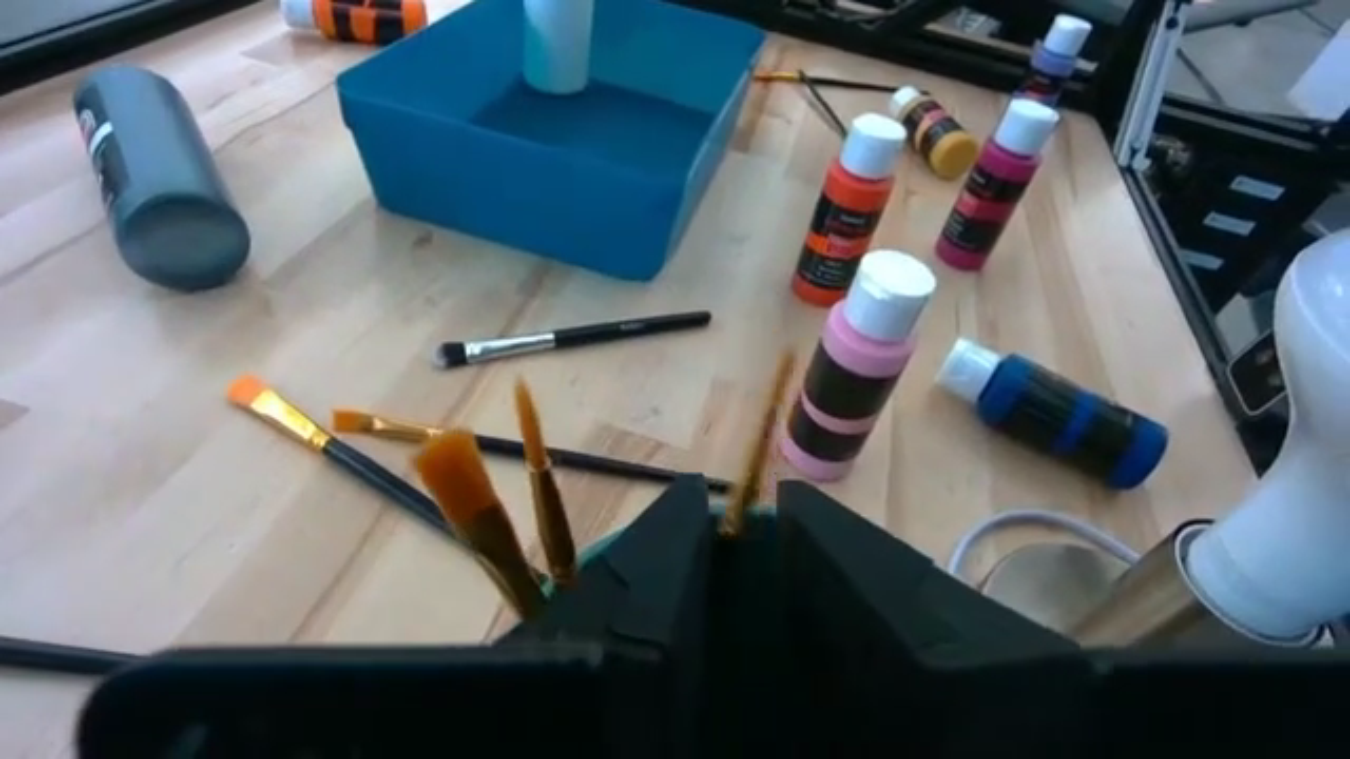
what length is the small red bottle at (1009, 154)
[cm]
10.0

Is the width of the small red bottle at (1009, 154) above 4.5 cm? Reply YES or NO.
NO

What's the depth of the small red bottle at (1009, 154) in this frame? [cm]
38.2

